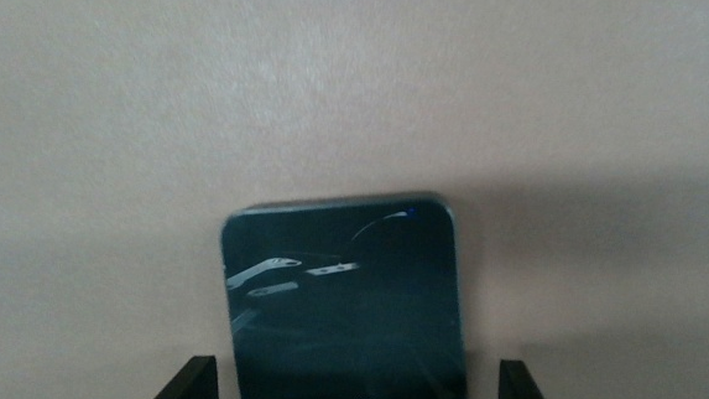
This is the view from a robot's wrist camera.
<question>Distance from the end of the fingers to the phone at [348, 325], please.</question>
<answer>0.027 metres</answer>
